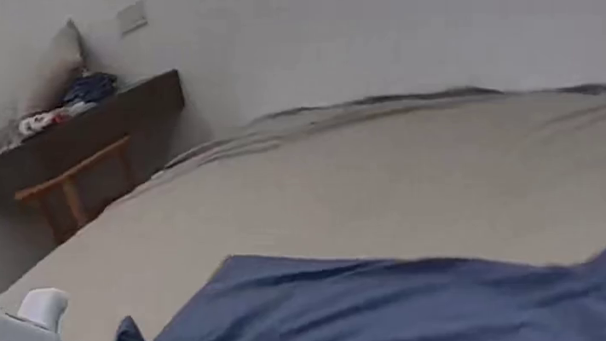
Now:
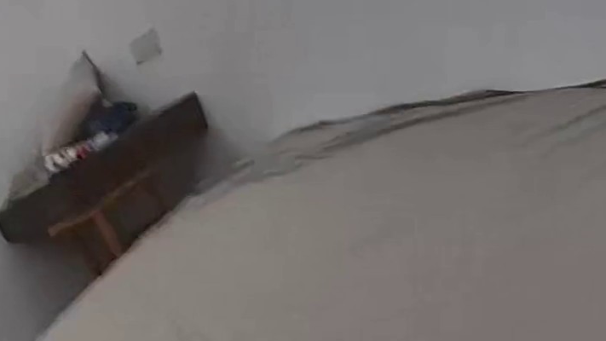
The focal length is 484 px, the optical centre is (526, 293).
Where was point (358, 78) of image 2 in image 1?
[341, 66]
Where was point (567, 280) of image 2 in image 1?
[546, 264]
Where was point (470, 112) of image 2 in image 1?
[451, 106]
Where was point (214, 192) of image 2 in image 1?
[187, 166]
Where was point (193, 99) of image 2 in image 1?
[173, 75]
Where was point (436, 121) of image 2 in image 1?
[417, 113]
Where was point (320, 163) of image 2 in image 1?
[296, 145]
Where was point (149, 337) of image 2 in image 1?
[110, 303]
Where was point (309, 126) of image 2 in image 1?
[287, 111]
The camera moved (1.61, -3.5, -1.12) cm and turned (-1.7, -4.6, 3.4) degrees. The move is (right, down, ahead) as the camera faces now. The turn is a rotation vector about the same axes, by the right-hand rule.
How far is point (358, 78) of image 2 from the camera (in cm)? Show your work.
In image 1: (341, 66)
Lens distortion: too large to triangulate
Depth ≈ 126.1 cm
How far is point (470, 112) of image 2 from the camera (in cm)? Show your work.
In image 1: (451, 106)
Lens distortion: too large to triangulate
Depth ≈ 114.0 cm
